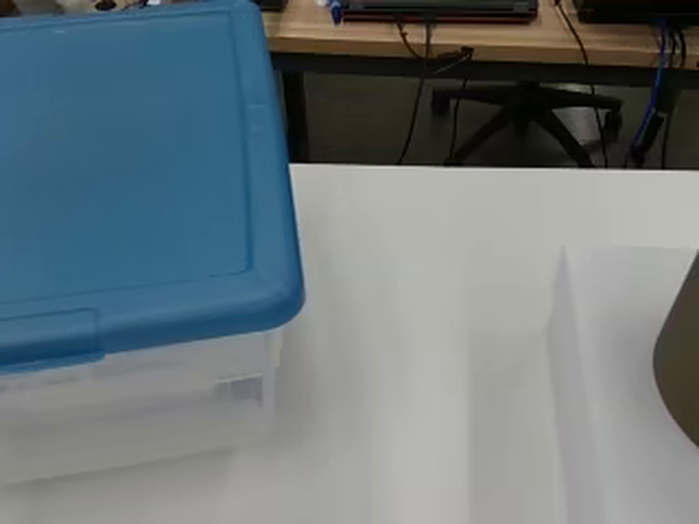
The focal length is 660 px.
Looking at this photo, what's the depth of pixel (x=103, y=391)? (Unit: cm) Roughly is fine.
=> 43 cm
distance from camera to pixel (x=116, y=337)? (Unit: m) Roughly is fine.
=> 0.34 m
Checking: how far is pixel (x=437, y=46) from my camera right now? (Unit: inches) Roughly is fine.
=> 47 in
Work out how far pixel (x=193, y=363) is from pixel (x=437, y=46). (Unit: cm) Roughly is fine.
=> 93 cm
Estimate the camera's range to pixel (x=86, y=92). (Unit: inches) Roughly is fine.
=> 20 in
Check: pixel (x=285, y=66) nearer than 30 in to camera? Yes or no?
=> no
